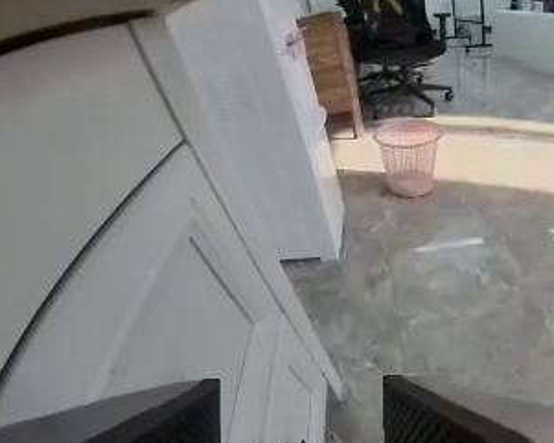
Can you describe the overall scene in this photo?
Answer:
The photo shows an indoor room with a shiny grey floor, seen at a tilt. White cabinets with panelled fronts fill the left side, and a pink bin stands on the floor in a patch of bright light. A black office chair is in the background, and the dark gripper fingers show at the bottom.
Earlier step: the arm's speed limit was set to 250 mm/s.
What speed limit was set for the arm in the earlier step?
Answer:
250 mm/s
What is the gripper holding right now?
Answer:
Nothing
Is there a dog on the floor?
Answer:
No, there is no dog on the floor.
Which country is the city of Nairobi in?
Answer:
Kenya
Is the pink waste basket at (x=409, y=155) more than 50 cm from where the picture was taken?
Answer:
Yes.
